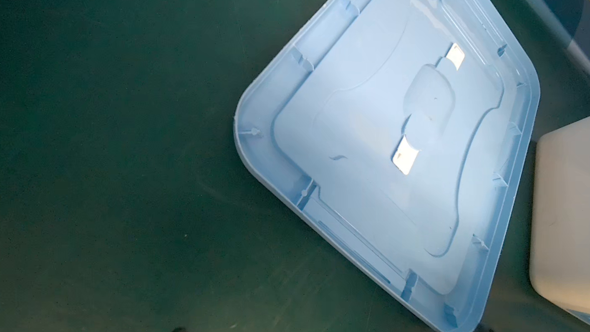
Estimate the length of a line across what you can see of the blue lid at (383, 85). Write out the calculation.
Physical size ≈ 25.1 cm
Edges: (310, 20), (514, 202)
Apparent size = √((514 − 310)² + (202 − 20)²) = 273 px
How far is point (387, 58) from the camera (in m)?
0.242
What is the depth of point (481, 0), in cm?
32.5
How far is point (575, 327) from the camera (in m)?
0.315
